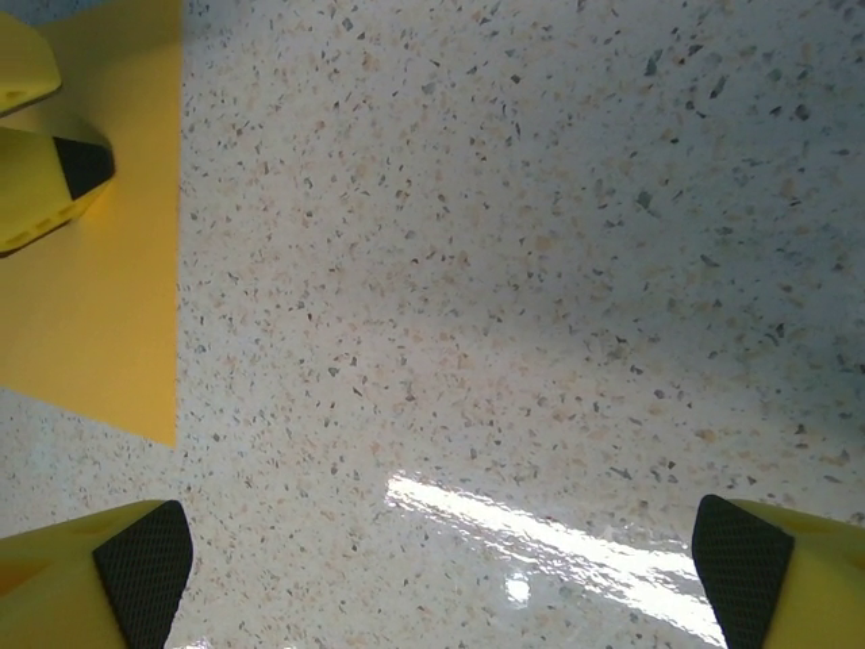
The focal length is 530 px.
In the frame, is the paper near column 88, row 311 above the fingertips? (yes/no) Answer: yes
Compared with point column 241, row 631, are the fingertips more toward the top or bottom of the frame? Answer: top
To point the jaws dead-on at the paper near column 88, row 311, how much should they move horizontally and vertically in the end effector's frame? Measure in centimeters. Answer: left 17.4, then down 3.5
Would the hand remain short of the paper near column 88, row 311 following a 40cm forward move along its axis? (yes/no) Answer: no
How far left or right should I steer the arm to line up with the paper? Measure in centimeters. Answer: left 17.4
